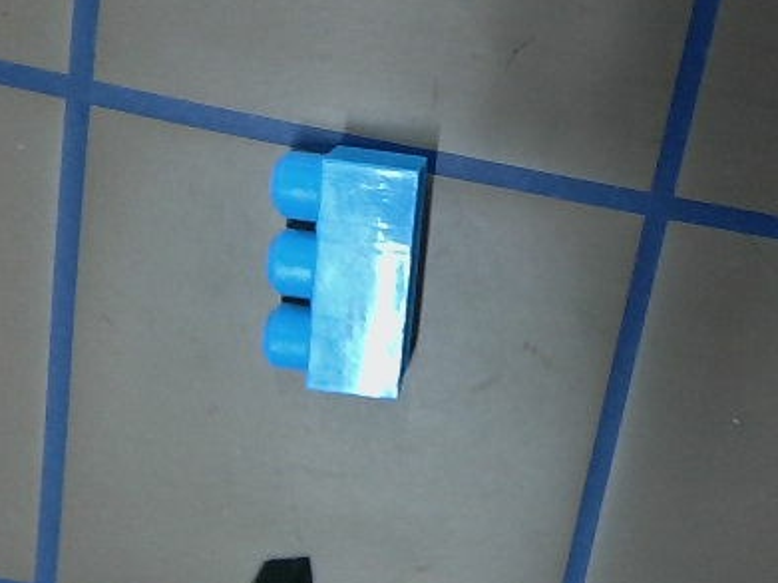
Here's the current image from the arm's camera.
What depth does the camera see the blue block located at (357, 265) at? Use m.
0.352
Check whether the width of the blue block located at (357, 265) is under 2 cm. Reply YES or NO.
NO.
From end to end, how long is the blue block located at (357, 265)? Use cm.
9.6
